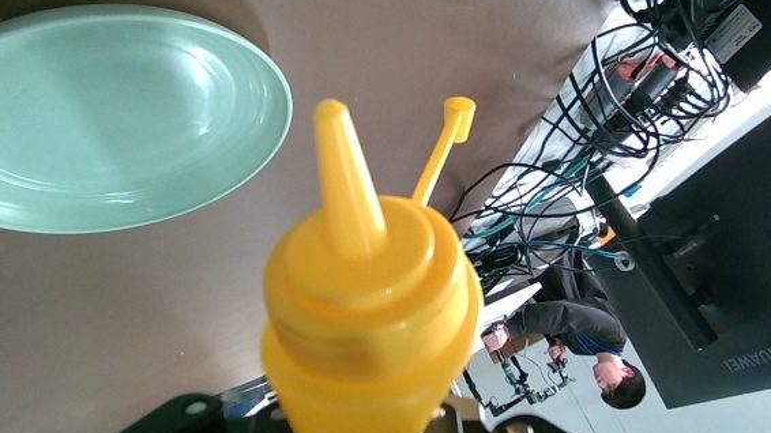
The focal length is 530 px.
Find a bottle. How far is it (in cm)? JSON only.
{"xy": [368, 358], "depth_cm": 8.9}
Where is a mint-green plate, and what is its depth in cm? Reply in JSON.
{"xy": [123, 119], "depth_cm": 32.3}
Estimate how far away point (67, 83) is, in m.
0.283
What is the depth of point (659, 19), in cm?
51.7
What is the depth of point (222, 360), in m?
0.869
